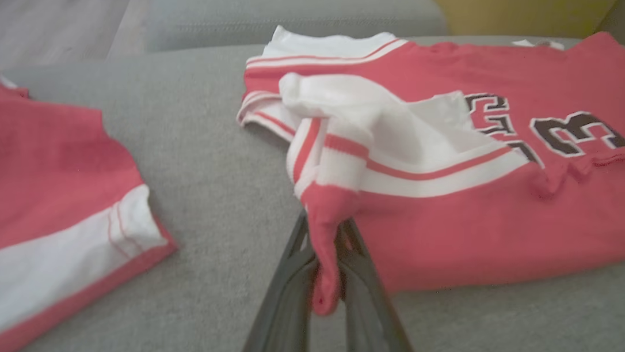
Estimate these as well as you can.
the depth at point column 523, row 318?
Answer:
approximately 11.9 cm
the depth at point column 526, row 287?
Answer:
approximately 12.8 cm
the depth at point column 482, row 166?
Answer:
approximately 14.2 cm
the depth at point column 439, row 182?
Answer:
approximately 13.6 cm
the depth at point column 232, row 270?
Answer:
approximately 12.7 cm
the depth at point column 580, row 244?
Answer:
approximately 13.3 cm
